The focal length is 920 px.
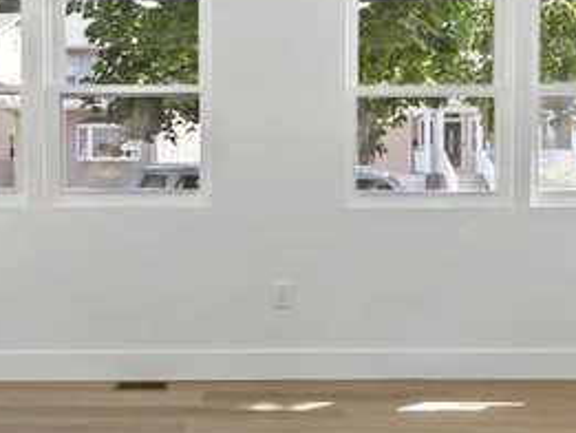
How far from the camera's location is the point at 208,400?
443 cm

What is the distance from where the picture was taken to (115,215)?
15.9 ft

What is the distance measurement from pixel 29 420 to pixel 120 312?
2.88 ft

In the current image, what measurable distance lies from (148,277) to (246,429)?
1.19 m

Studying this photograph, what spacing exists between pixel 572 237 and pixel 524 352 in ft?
2.16

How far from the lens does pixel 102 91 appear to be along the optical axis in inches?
192

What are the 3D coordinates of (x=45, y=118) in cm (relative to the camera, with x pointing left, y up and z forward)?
(129, 52, 486)

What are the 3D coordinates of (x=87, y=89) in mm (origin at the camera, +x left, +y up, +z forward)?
(1072, 678, 4862)

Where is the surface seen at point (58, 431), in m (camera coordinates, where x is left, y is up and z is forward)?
(0.98, -0.92, 3.94)

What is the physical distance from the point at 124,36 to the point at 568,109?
7.96ft

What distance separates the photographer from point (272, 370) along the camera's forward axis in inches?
191

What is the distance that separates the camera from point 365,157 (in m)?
4.92

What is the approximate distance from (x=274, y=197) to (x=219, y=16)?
99 centimetres

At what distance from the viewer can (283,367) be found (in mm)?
4842

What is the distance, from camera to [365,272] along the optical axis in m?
4.85

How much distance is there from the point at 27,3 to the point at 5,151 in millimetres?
797

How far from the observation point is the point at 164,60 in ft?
16.0

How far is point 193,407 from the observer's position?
14.1 feet
